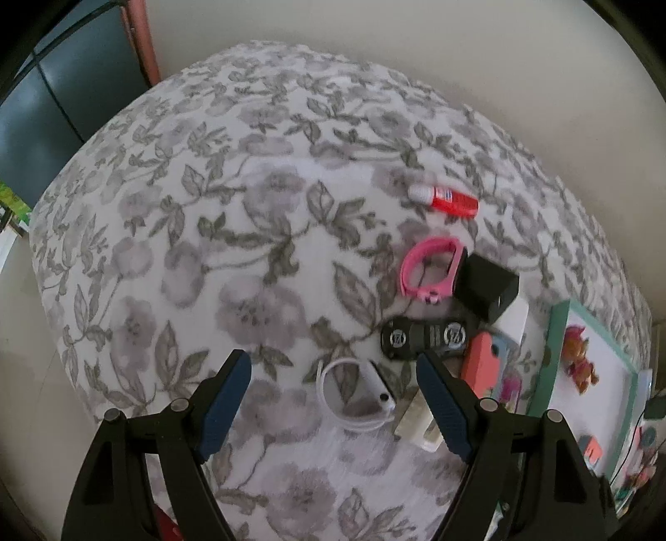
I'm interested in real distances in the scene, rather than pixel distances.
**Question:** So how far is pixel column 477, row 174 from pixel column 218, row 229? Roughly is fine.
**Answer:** 302 mm

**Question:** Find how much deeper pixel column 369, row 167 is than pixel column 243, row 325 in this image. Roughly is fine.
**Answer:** 45 mm

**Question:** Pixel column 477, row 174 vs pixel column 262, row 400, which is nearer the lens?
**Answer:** pixel column 262, row 400

